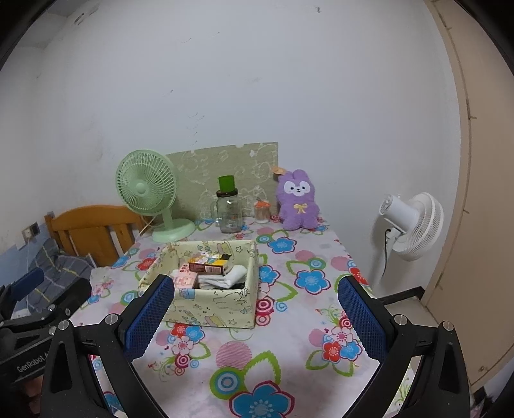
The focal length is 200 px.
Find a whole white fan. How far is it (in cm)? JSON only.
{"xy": [413, 224], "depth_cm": 56.7}
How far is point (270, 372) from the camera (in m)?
0.225
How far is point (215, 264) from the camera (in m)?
0.328
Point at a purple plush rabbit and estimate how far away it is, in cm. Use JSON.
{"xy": [297, 200], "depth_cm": 62.6}
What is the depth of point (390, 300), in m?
1.020
